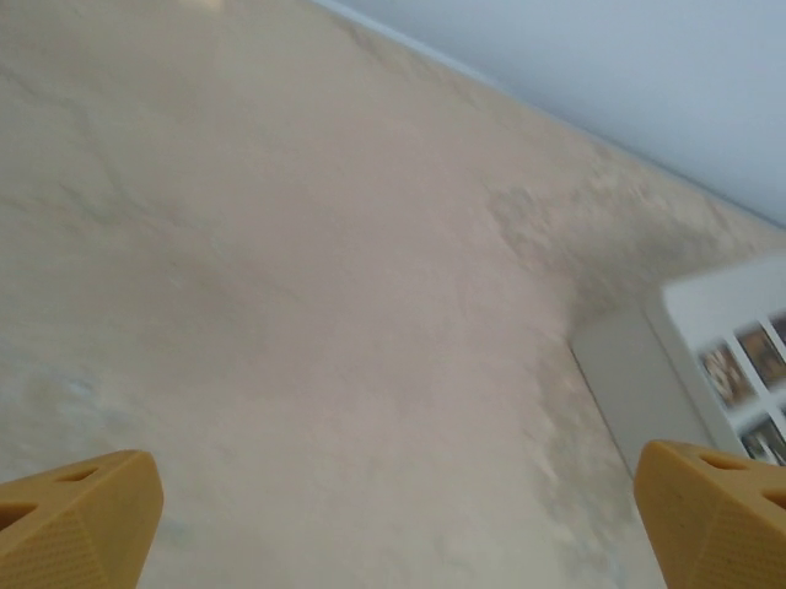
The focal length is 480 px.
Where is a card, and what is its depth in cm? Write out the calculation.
Position in the image: (732, 387)
Opposite edges: (711, 351), (742, 402)
Apparent span = √((742 - 711)² + (402 - 351)²) = 60 px
True span ≈ 3.4 cm
Distance from the camera = focal length · true span / apparent span = 480 · 3.4 / 60 = 27.2 cm
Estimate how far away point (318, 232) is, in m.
0.308
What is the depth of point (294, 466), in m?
0.242
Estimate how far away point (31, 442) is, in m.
0.201
